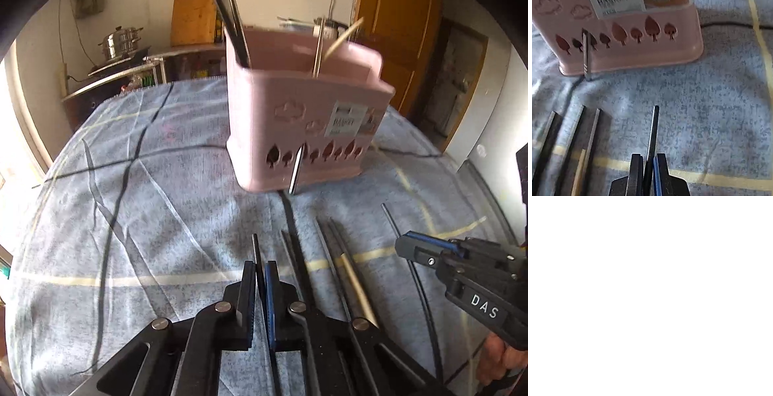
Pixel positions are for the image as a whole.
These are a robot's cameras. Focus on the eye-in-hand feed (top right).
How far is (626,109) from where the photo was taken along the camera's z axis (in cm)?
16.8

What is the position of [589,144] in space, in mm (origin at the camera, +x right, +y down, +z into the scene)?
(-46, 34, 153)

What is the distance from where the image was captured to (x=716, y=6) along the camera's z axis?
8.93 inches

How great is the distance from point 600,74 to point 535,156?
0.094m

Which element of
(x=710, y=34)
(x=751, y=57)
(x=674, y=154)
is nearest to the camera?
(x=674, y=154)

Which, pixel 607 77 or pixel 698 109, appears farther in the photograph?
pixel 607 77

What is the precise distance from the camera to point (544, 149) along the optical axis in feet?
0.528

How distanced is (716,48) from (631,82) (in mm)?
81

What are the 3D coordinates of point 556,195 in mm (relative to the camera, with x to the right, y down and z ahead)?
(-69, 70, 134)

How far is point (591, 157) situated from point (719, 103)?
10.1cm

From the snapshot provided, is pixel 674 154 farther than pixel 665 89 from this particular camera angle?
No

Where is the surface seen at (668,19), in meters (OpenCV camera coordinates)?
(0.012, -0.060, 0.159)

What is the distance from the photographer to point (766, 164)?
11.8cm

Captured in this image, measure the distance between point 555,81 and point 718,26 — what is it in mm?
173

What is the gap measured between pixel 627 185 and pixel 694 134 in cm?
6.8

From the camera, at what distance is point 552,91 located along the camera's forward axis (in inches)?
7.73

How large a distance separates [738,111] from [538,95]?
7.15 inches

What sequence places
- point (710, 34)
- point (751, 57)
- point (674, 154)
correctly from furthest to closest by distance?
1. point (710, 34)
2. point (751, 57)
3. point (674, 154)

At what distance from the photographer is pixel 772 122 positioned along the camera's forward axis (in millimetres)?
133

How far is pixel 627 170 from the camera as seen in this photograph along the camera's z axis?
0.453 feet

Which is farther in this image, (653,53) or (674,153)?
(653,53)

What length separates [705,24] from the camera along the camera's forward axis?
211mm

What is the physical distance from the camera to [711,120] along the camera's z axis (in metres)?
0.147
